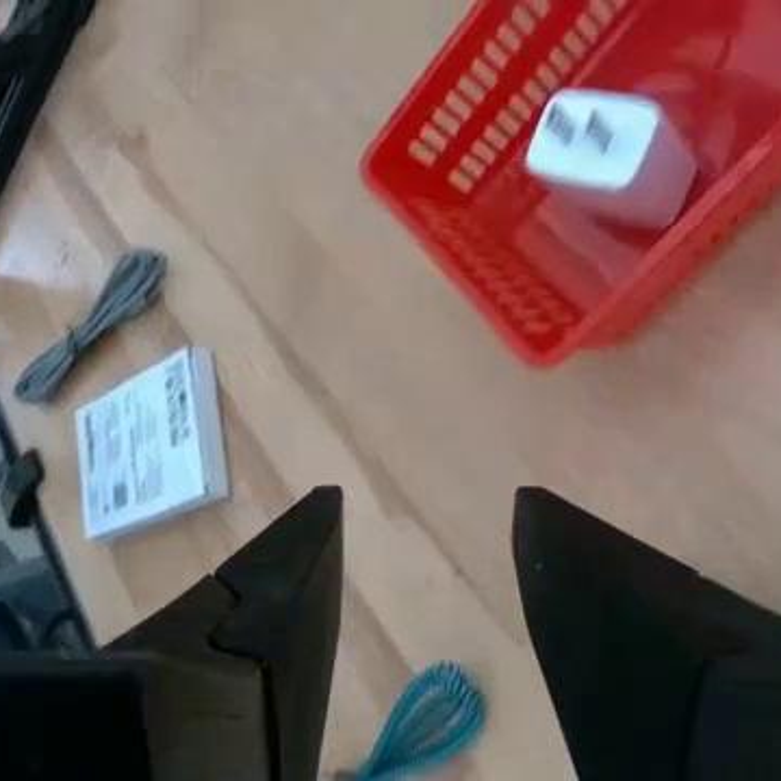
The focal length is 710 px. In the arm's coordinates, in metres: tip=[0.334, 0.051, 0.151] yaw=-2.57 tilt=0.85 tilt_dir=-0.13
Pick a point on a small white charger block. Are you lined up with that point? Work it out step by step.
Small white charger block: pixel (608, 150)
Where the gripper would land if lowered straight down: (715, 508)
Error right in the image ~ -0.010 m
Error up in the image ~ 0.107 m
Image right, in the arm's axes = (cos(yaw), sin(yaw)) = (cos(-2.57), sin(-2.57)) = (-0.841, -0.541)
Image up, in the arm's axes = (-sin(yaw), cos(yaw)) = (0.541, -0.841)
Move = error right * image right + error up * image up = -0.010 * (-0.841, -0.541) + 0.107 * (0.541, -0.841) = (0.066, -0.085) m
New position = tip + move = (0.334, 0.051) + (0.066, -0.085) = (0.400, -0.034) m
Length of the move = sqrt(0.066**2 + (-0.085)**2) = 0.108 m
Lined up (within 0.02 m)? 0.108 >= 0.02, so no
